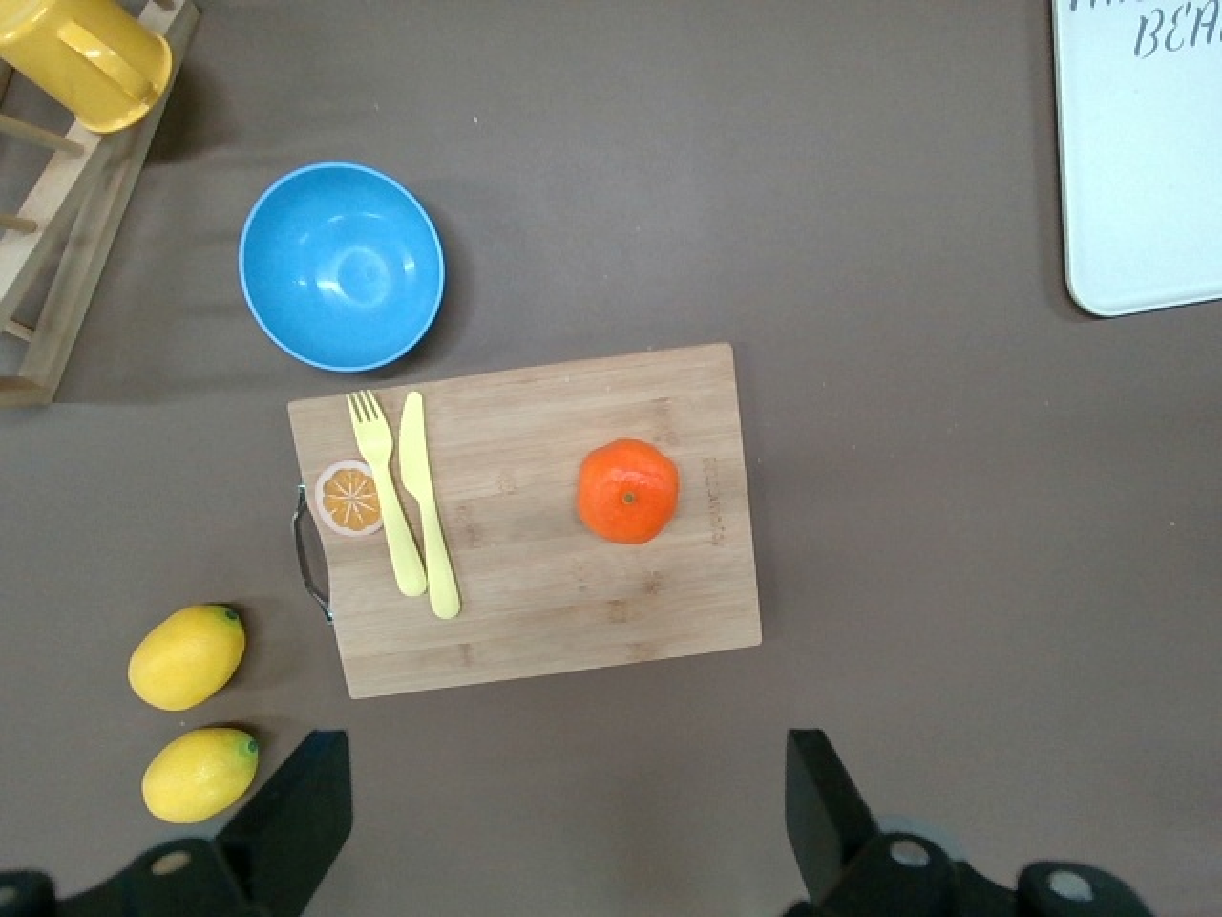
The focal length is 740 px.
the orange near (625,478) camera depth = 50 cm
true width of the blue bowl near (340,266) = 13 cm
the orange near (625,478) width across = 7 cm
